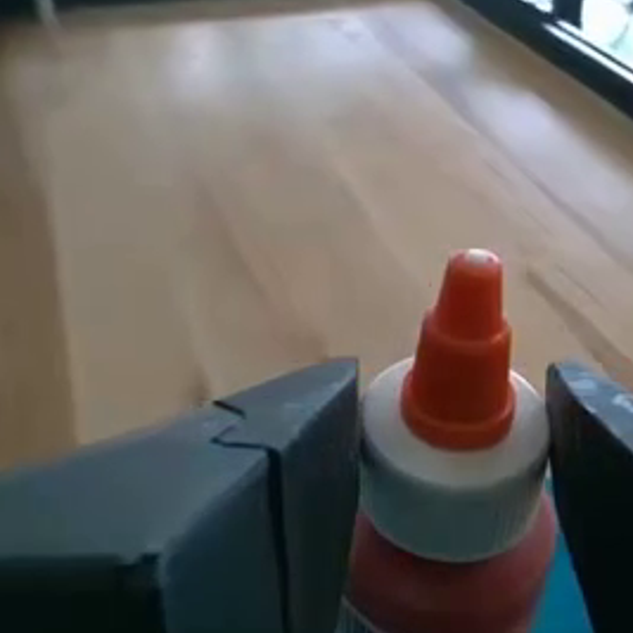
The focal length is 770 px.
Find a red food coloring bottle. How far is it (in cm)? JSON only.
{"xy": [456, 510], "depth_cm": 9.9}
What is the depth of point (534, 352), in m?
0.291
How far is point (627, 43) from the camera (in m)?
3.068
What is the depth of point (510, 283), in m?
0.325
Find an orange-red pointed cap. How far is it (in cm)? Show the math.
Pixel: (456, 392)
Edges: (457, 254), (457, 449)
Apparent size = 449 − 254 = 195 px
Physical size ≈ 2.6 cm
Distance from the camera = focal length × physical size / apparent size = 770 × 2.6 / 195 = 10.3 cm
